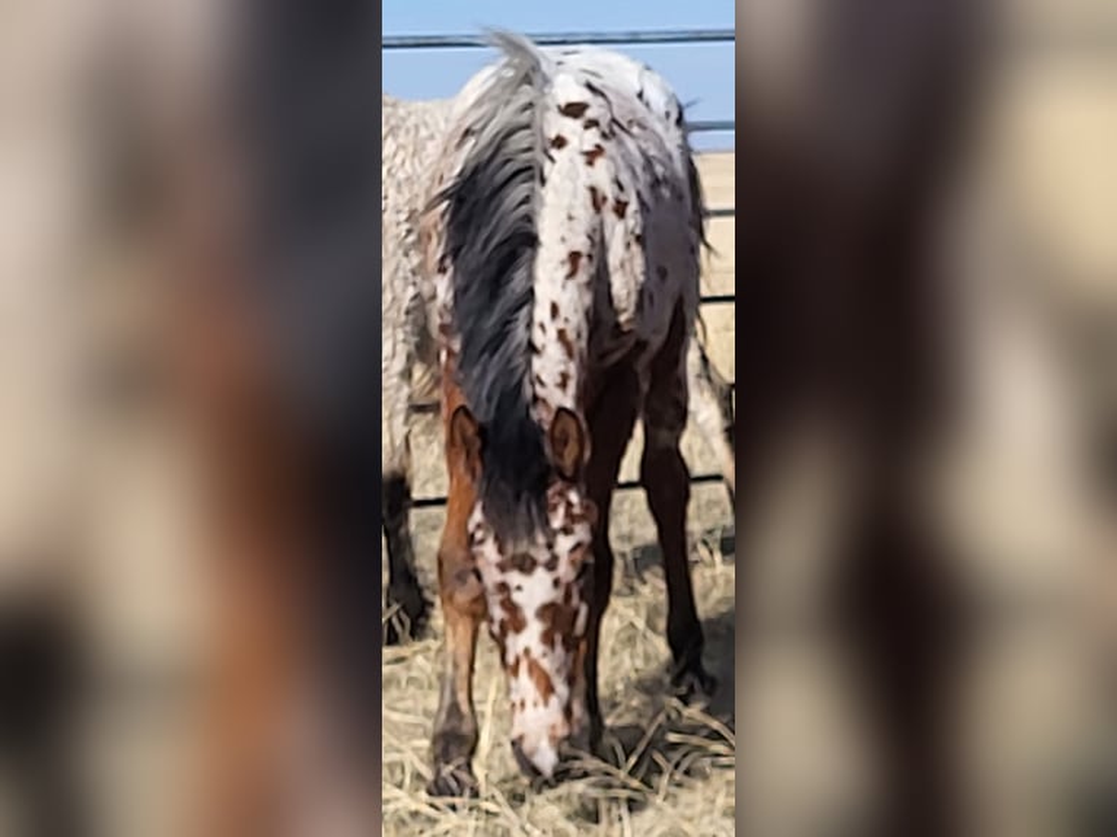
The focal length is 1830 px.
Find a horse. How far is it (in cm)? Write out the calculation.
Pixel: (560, 382)
Endpoints: (537, 779), (578, 50)
Span in pixels = sqrt((578 - 537)^2 + (779 - 50)^2) = 730 px
Actual span: about 108.0 cm
Depth = focal length * actual span / span in pixels = 1830 * 108.0 / 730 = 270.7 cm
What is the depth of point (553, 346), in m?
2.702
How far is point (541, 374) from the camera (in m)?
2.702
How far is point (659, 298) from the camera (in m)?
2.709
